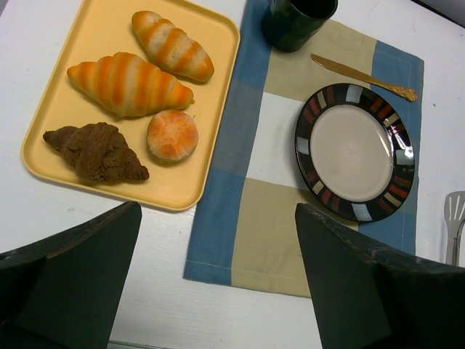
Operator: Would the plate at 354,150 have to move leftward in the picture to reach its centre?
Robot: Yes.
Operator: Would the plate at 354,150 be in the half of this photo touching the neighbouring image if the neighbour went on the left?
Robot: No.
